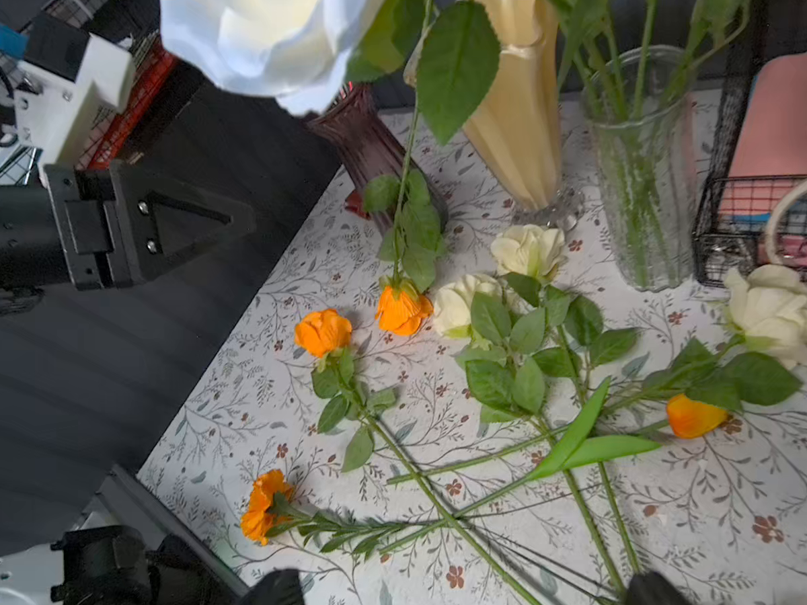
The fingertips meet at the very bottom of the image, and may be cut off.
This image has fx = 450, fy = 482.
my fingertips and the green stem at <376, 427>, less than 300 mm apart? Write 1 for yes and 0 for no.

0

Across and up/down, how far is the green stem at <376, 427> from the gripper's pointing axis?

104 mm to the left and 222 mm down

